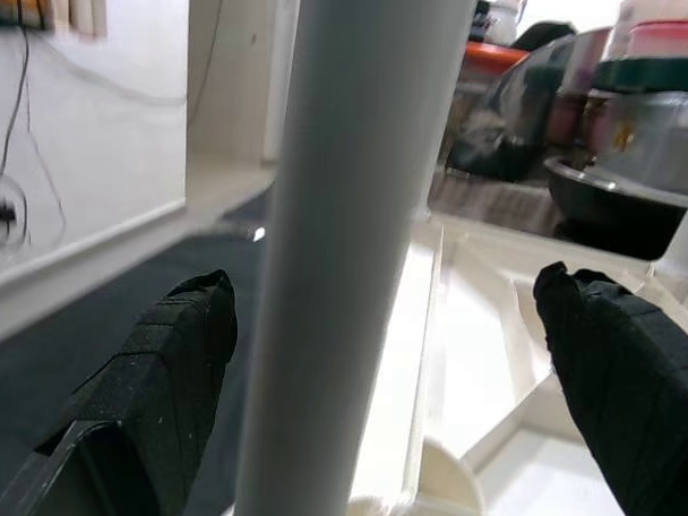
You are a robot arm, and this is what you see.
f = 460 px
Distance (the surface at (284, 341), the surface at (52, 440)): 0.033 m.
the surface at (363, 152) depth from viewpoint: 0.062 m.
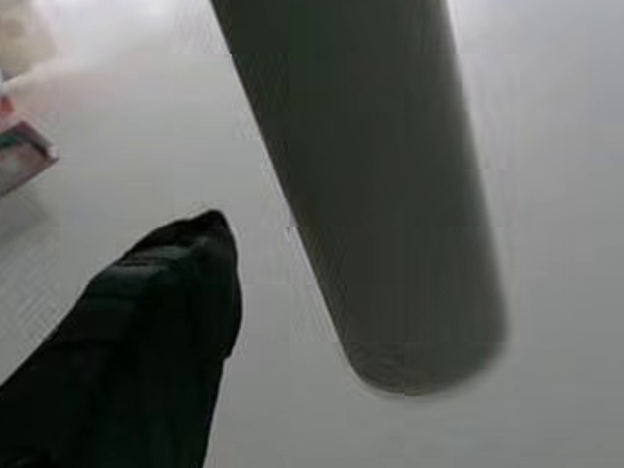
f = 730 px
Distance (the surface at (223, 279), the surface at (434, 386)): 0.034 m.
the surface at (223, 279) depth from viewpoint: 0.100 m.
